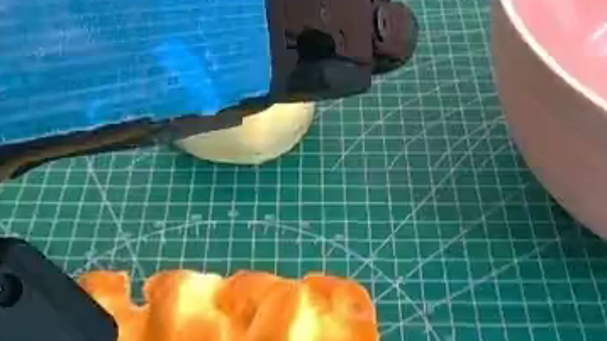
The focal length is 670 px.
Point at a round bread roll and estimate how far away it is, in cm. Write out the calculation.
Pixel: (270, 133)
Edges: (200, 159), (313, 117)
Apparent size = √((313 - 200)² + (159 - 117)²) = 121 px
Physical size ≈ 5.5 cm
Depth = focal length × physical size / apparent size = 670 × 5.5 / 121 = 30.5 cm
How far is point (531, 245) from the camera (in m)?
0.275
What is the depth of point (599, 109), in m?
0.190
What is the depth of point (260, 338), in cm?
20.6
